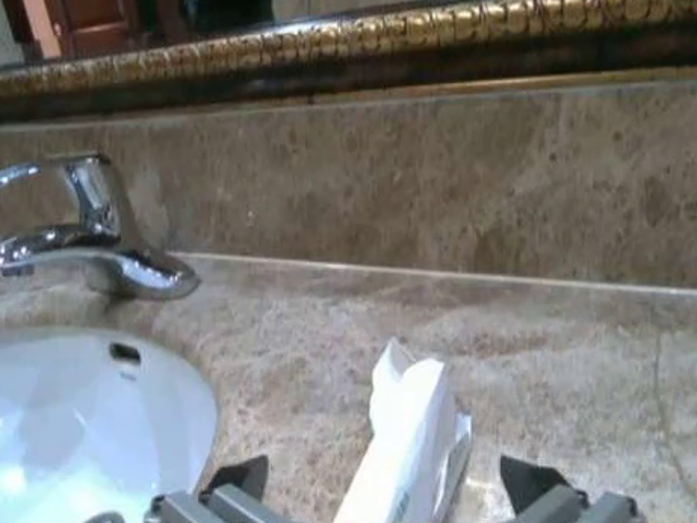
How far does pixel (179, 115) lie from the point of view of this shot?

About 542 millimeters

Is the faucet near (83, 233) in excess of 1000 millimeters from the lens?

No

What's the range from the camera to the white trash near (404, 439)?

About 243 millimeters

What depth would a depth sensor at the camera report for pixel (418, 330)?

About 399 millimeters

Checking: how far is pixel (369, 428) from my camera right now?

About 319 millimeters

